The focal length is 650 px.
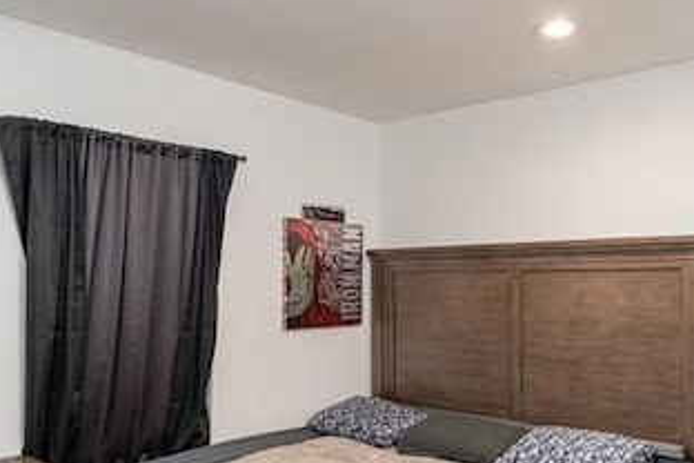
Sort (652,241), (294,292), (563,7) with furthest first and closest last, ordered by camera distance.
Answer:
(294,292), (652,241), (563,7)

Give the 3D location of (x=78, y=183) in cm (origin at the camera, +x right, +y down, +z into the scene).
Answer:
(-109, -19, 281)

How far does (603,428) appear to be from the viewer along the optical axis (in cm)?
305

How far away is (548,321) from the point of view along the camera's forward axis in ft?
10.9

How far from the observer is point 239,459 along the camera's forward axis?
3065 millimetres

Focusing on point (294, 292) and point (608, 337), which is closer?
point (608, 337)

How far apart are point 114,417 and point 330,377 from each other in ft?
4.51

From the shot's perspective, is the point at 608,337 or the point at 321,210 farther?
the point at 321,210

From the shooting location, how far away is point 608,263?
3132 mm

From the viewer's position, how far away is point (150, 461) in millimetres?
2938

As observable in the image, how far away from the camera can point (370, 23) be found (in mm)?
2687

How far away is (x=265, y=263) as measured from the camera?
11.8 feet

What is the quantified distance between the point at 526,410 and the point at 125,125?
2.44 metres

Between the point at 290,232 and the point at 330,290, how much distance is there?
17.8 inches

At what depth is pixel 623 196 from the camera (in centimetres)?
323

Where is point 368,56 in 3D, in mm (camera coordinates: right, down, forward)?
(111, -799, 3074)

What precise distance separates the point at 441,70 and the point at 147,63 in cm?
139

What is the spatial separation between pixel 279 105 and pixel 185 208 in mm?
913

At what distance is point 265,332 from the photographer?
11.7ft

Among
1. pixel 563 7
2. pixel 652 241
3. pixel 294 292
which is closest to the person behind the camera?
pixel 563 7

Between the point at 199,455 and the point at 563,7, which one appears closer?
the point at 563,7

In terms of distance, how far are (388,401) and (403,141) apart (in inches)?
65.5

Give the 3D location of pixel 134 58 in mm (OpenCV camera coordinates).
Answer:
(-955, -776, 3146)
